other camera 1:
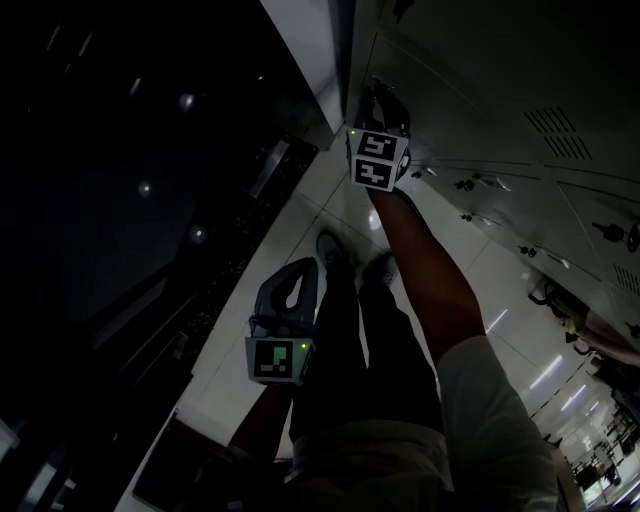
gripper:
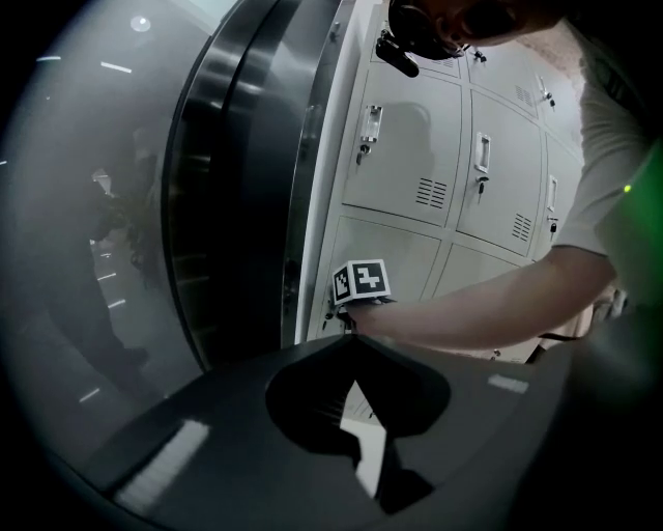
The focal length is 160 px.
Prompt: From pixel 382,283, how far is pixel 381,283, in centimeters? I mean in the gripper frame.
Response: 0.2 centimeters

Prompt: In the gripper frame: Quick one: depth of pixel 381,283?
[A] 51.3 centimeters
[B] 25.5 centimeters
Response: [B]

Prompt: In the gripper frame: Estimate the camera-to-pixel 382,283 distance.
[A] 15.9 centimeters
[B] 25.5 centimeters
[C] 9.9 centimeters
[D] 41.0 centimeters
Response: [B]

